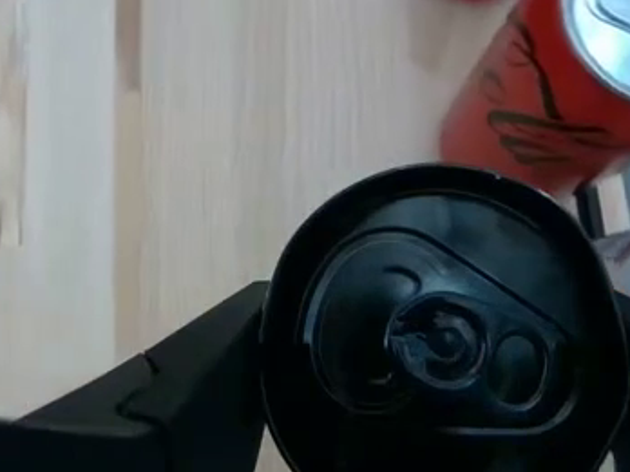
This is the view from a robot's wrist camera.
Q1. What is the current distance between the fingertips and the black-topped can at (446,366)? Reply in plain English.
A1. The Euclidean distance from the gripper fingertips to the black-topped can at (446,366) is 2.3 cm.

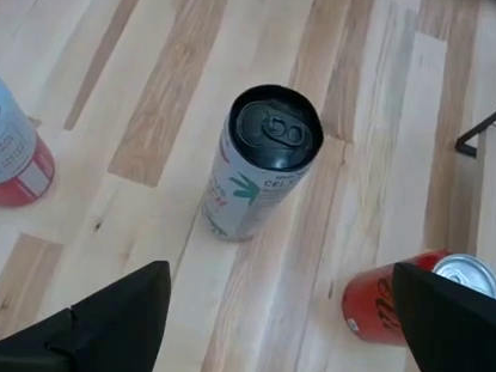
Q2. What is the current distance between the fingertips and the black lid at (275,128)? Reply in plain English.
A2. The Euclidean distance from the gripper fingertips to the black lid at (275,128) is 12.5 cm.

